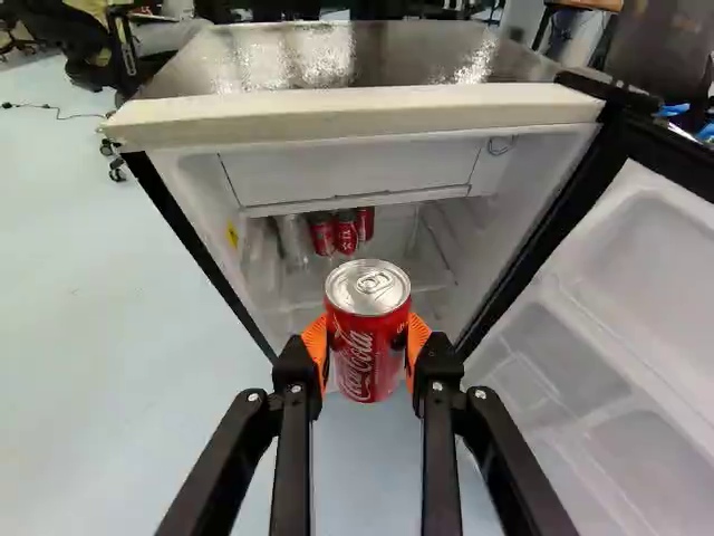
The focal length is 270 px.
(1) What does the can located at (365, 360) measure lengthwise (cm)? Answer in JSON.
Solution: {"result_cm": 8.5}
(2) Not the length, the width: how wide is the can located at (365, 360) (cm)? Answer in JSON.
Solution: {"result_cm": 4.1}
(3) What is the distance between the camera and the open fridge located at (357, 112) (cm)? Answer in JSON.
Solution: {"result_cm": 21.6}
